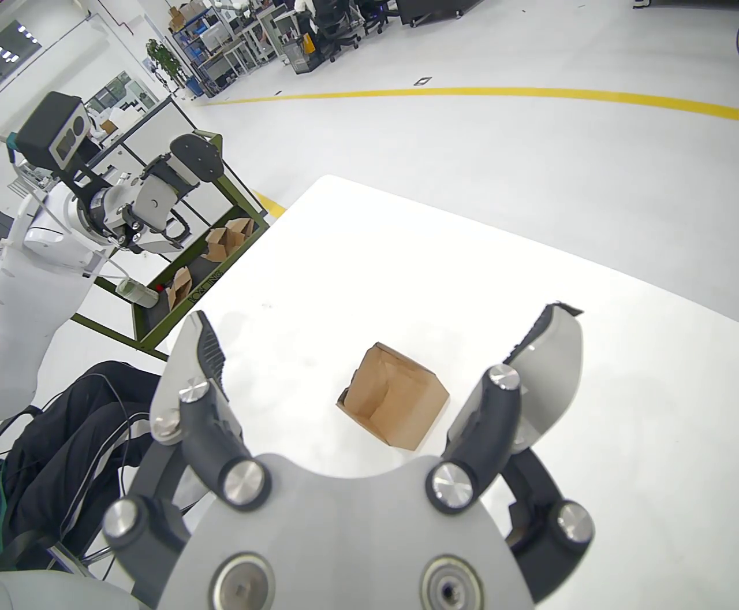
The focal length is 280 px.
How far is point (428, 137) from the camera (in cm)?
182.4
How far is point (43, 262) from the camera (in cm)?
34.4
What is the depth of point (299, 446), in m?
0.396
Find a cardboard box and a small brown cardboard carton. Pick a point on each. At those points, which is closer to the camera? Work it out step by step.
Cardboard box: pixel (394, 397), depth ≈ 30.1 cm
Small brown cardboard carton: pixel (183, 280), depth ≈ 112.2 cm
Depths: 30.1 < 112.2
Answer: cardboard box
